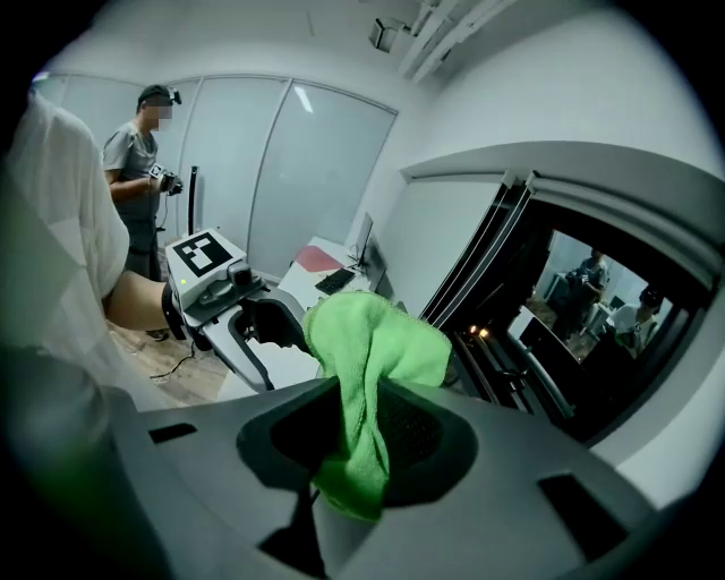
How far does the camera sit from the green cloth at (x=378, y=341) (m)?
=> About 0.115 m.
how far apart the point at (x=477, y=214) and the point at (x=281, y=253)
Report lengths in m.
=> About 1.978 m.
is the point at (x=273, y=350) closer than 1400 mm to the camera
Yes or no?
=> Yes.
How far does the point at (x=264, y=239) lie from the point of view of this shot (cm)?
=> About 182.7 cm.
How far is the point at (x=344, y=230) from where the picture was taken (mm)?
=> About 1884 mm.
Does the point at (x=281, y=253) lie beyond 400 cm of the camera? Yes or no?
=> No.
